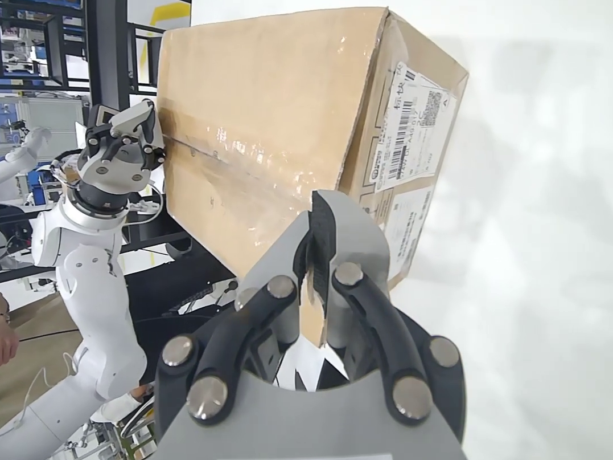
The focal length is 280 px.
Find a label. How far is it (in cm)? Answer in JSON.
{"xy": [416, 124], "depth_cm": 20.8}
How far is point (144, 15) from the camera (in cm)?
208.2
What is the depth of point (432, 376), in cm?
6.2
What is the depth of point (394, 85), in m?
0.17
